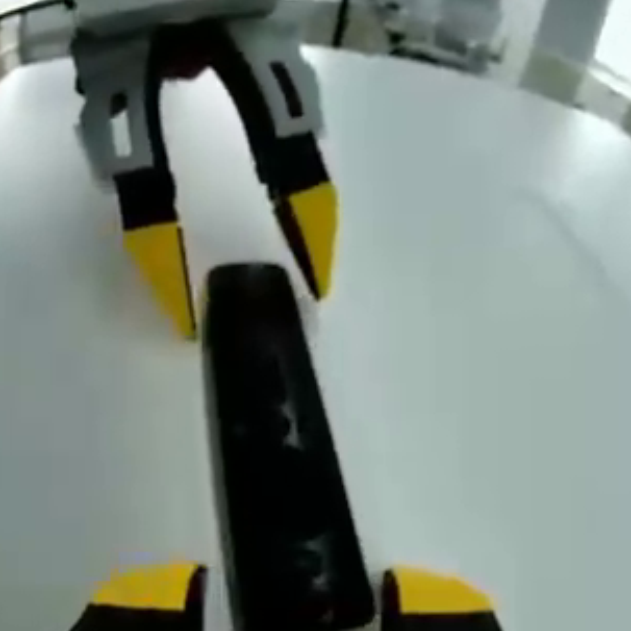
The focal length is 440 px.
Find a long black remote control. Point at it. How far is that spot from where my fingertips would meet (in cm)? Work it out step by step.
Where the fingertips would meet: at (325, 532), depth ≈ 12.8 cm
Long black remote control: at (296, 573), depth ≈ 11.7 cm
Forward = object depth - fingertip depth = 11.7 - 12.8 = -1.1 cm
Right of the fingertips ≈ -0.9 cm
Down from the fingertips ≈ 0.9 cm
Straight-line distance = sqrt(forward^2 + right^2 + down^2) = sqrt((-1.1)^2 + (-0.9)^2 + 0.9^2) = 1.7 cm
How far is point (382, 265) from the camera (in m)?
0.229
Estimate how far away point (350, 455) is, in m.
0.157
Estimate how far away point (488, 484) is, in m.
0.154
